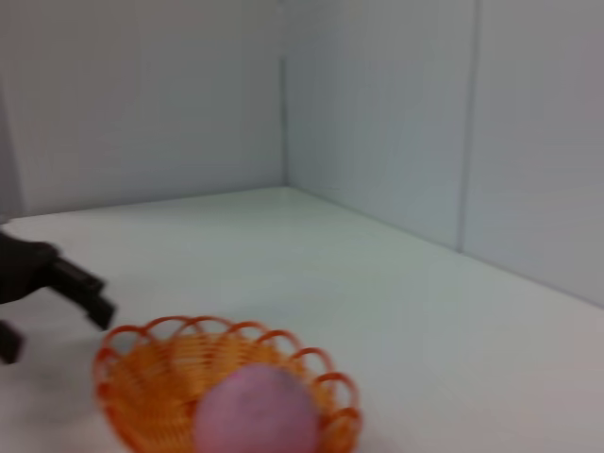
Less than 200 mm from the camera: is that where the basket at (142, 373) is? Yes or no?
No.
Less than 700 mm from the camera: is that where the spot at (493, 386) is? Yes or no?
Yes.
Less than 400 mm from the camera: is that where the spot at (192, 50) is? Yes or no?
No.
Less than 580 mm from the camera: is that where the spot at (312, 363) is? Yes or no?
Yes.
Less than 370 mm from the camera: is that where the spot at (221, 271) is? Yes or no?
No.
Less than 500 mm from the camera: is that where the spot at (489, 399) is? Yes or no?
Yes.
